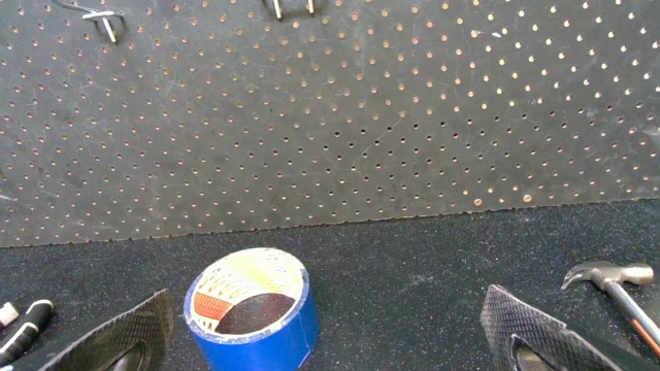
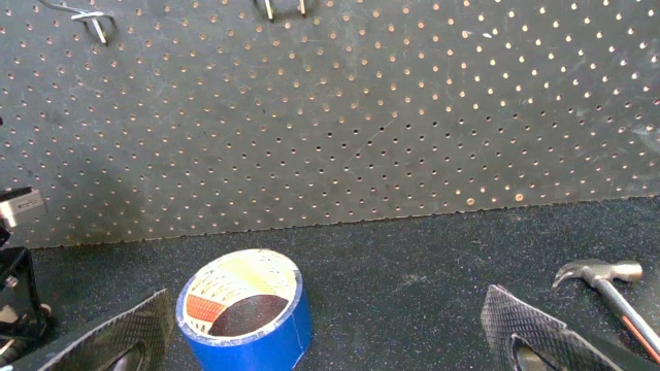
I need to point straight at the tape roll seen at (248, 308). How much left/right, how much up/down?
Left 2.8 inches, down 6.0 inches
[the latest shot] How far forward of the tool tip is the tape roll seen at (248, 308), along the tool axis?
5.2 inches
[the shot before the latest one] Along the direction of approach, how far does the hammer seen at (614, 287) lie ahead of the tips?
4.6 inches
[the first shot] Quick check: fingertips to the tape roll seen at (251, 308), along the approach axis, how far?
5.2 inches
